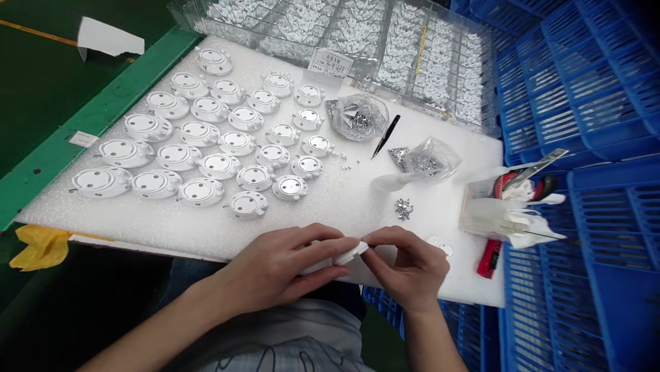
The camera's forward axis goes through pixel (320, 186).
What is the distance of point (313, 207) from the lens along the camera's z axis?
0.708ft

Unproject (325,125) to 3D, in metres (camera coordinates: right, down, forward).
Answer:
(0.008, -0.125, 0.252)

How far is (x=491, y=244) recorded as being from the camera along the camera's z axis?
0.827 ft

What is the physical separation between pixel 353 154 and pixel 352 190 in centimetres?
7.4

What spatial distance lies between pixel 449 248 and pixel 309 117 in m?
0.306

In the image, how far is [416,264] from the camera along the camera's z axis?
153 mm

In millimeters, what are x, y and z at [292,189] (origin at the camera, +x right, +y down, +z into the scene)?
(-34, 3, 198)

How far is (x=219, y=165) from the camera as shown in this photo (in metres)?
0.187

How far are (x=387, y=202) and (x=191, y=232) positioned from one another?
0.249 m

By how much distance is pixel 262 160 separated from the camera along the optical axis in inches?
8.06

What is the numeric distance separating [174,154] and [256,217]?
0.128 metres

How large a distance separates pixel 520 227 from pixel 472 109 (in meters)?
0.366

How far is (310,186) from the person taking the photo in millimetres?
222

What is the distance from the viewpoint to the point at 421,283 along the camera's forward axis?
0.148 metres

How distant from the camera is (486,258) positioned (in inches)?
9.63

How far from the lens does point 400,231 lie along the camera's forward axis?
15.4 centimetres

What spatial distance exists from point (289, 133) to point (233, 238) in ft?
0.601

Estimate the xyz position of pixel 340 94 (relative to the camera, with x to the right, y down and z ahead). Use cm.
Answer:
(3.5, -21.3, 28.4)
